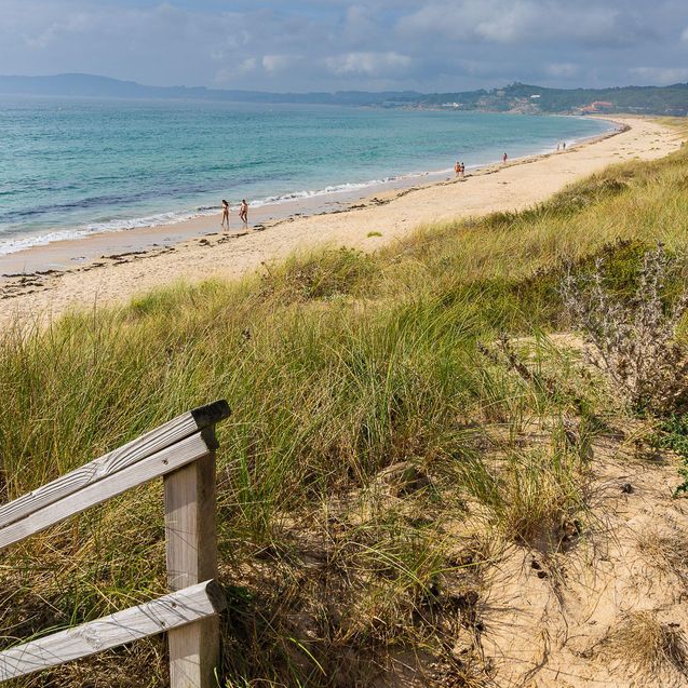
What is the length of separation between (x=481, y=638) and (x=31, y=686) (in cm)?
200

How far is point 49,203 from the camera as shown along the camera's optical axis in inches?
1313

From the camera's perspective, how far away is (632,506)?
12.8 feet

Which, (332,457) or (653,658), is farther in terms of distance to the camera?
(332,457)

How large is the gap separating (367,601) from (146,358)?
2.74 meters

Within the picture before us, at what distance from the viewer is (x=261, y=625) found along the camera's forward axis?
3.08 metres

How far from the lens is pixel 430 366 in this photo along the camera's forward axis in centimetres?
493

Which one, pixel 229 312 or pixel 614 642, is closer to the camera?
pixel 614 642

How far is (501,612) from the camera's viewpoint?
3.44m

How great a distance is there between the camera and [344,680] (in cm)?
315

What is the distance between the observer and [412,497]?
13.1 ft

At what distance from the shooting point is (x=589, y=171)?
147 feet

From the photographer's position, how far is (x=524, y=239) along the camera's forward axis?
35.4 feet

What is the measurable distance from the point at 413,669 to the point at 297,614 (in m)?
0.58

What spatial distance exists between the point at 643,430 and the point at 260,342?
107 inches

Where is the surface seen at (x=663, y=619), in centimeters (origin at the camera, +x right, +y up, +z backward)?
(144, -125, -334)

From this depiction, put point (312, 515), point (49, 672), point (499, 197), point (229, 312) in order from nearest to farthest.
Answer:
point (49, 672), point (312, 515), point (229, 312), point (499, 197)

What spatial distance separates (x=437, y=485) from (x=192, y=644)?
6.28ft

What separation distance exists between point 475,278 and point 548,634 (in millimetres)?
5277

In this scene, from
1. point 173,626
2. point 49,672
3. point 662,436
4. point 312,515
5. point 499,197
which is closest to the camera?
point 173,626

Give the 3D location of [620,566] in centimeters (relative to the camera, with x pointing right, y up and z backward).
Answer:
(134, -109, -359)

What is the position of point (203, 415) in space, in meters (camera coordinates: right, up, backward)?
(-0.45, -0.23, -2.21)

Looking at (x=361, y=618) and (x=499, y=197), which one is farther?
(x=499, y=197)
